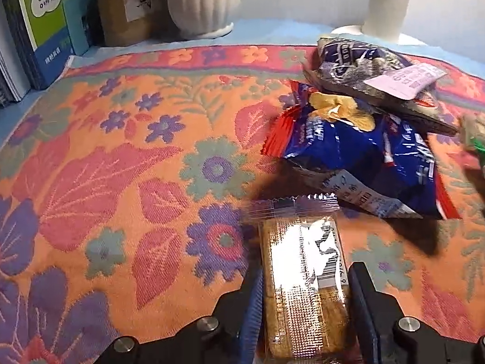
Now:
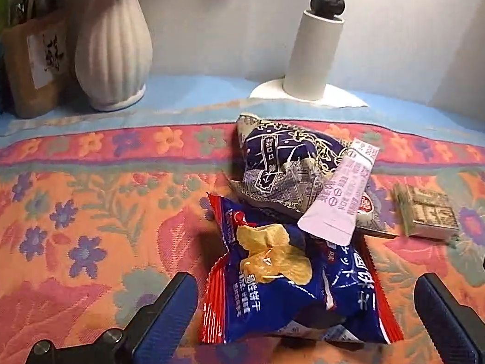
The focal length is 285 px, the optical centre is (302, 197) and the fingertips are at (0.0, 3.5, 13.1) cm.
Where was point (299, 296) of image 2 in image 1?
[360, 141]
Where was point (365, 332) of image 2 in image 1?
[423, 206]
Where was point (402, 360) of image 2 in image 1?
[458, 258]
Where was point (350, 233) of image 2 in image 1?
[410, 99]
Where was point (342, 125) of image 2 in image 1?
[414, 57]
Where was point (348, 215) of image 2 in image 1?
[410, 88]
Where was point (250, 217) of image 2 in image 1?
[323, 92]
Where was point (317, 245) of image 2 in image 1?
[381, 115]
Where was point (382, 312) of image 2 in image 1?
[441, 196]
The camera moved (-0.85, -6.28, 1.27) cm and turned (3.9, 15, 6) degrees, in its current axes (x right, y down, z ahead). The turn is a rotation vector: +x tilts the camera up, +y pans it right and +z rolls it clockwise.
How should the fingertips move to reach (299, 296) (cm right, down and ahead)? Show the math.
In image 1: (360, 141)
Lens distortion: small
With the camera's turn undone = (360, 141) rotated by (-3.9, -15, -6) degrees = (279, 160)
Shift in y = 160 - 296 = -136 px
Pixels from centre = 160 - 197 = -37 px
Depth = (focal length * move down - pixels from centre * move ahead) / shift = (285 * (-6.28) - (-37) * 1.27) / (-136) = (-1789.8 - (-46.99)) / (-136) = -1742.81 / (-136) = 12.8 cm
Right of the camera: about -0.1 cm
Down from the camera: about 4.7 cm
Offset = (right, down, depth) - fingertips = (-0.1, 4.7, 12.8) - (0.0, 3.5, 13.1) = (-0.1, 1.2, -0.3) cm
If I closed now, would that point be between the fingertips? maybe
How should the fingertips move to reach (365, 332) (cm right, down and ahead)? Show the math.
In image 1: (423, 206)
Lens distortion: too large to triangulate
Estimated depth: about 13.7 cm
Right of the camera: about 3.4 cm
Down from the camera: about 7.2 cm
Offset = (right, down, depth) - fingertips = (3.4, 7.2, 13.7) - (0.0, 3.5, 13.1) = (3.4, 3.7, 0.6) cm
If I closed now, would that point be between the fingertips? no
